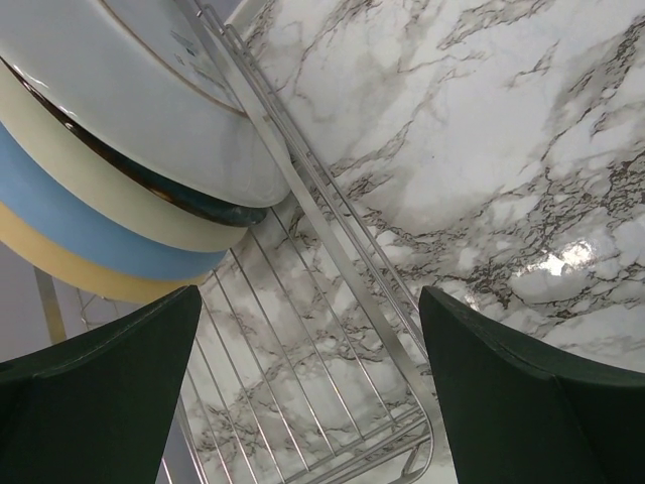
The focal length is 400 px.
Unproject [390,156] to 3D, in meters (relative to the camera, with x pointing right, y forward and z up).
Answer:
(0.049, 0.293, 0.067)

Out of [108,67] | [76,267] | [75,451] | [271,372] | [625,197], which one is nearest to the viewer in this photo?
[75,451]

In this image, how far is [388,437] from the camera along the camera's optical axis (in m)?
0.286

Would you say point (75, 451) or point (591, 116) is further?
point (591, 116)

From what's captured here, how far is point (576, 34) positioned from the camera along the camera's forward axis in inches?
8.82

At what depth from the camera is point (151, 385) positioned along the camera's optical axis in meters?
0.111

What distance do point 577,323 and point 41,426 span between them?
0.245m

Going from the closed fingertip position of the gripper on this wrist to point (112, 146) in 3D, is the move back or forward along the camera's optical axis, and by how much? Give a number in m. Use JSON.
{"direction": "forward", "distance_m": 0.020}

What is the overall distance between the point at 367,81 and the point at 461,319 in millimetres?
247

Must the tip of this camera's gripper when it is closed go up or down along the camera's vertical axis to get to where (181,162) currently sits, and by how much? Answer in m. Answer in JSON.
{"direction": "up", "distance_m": 0.059}

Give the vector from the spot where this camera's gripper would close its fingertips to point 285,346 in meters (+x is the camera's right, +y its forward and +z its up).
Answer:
(-0.028, 0.198, -0.069)

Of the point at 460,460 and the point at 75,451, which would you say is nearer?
the point at 75,451

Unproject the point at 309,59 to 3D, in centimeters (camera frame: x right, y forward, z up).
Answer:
(-1.3, 34.2, 16.3)

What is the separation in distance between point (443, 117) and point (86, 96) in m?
0.212

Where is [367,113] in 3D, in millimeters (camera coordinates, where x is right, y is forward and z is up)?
(33, 305, 103)

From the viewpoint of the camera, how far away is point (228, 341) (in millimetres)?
392

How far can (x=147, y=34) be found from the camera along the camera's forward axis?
20.7cm

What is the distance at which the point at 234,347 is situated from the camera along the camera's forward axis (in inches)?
15.24

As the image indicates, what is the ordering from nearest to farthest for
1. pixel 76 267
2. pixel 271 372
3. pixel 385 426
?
1. pixel 76 267
2. pixel 385 426
3. pixel 271 372

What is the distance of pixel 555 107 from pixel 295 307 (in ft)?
0.779

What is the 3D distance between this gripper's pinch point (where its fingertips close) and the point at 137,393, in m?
0.066

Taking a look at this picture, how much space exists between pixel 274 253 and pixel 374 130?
0.139 meters

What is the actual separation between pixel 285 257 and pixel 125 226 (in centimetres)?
15.5

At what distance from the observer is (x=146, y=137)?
178mm

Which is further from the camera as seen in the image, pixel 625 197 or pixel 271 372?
pixel 271 372

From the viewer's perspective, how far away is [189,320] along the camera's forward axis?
0.461 ft

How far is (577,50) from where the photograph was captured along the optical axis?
22.3 cm
